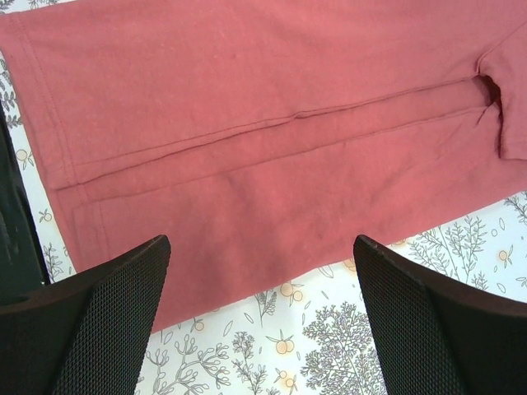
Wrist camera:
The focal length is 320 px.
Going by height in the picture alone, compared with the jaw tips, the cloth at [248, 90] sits higher.
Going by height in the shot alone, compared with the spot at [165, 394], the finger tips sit higher.
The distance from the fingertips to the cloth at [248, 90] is 16.2 centimeters.
